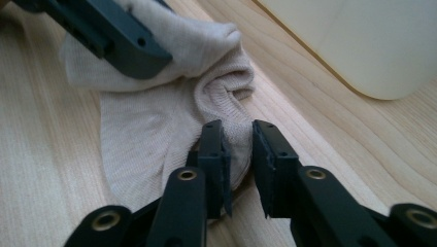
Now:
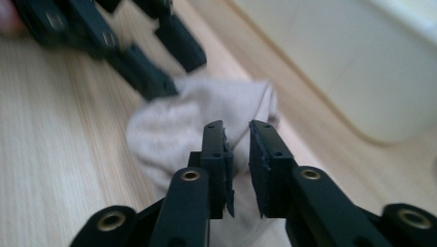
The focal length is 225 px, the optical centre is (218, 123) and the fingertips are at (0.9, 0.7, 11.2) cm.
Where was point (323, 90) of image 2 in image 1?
[312, 47]
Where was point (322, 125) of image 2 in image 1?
[313, 85]
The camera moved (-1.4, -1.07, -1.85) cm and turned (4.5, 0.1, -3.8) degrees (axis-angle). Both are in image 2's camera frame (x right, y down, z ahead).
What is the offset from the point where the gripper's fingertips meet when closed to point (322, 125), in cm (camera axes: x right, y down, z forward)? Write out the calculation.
In image 1: (313, 85)
Lens distortion: small
Without the rotation = (313, 85) rotated by (-4.5, -0.1, 3.8) degrees = (313, 109)
Parallax in y = 109 - 125 = -16 px
Pixels from centre = 109 - 123 = -14 px
Depth = (focal length * move down - pixels from centre * move ahead) / parallax = (225 * (-1.07) - (-14) * (-1.85)) / (-16) = (-240.75 - 25.9) / (-16) = -266.65 / (-16) = 16.7 cm
Right of the camera = (x - centre x) * depth / focal length = (322 - 218) * 16.7 / 225 = 7.7 cm
Down from the camera = (y - centre y) * depth / focal length = (125 - 123) * 16.7 / 225 = 0.1 cm
Offset = (right, down, depth) - fingertips = (7.7, 0.1, 16.7) - (0.9, 0.7, 11.2) = (6.8, -0.6, 5.5) cm
If I closed now, would that point be between the fingertips? no
